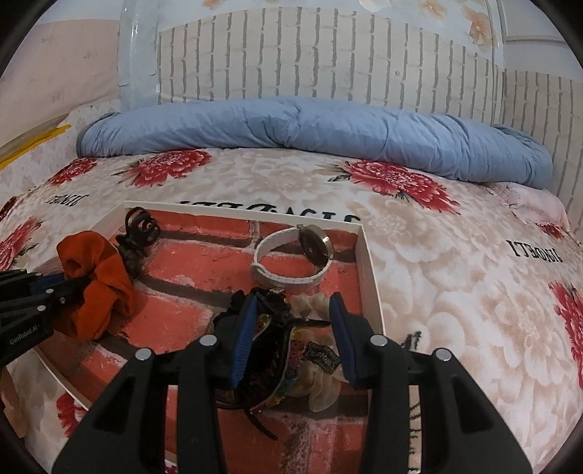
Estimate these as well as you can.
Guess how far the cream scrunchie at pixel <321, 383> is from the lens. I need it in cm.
about 11.8 cm

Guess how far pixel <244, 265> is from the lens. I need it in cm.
about 21.9 cm

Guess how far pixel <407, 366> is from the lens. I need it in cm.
about 6.1 cm

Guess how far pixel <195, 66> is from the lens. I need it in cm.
about 77.2 cm

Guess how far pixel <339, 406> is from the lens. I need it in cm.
about 11.4 cm

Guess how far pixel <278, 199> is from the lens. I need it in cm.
about 33.4 cm

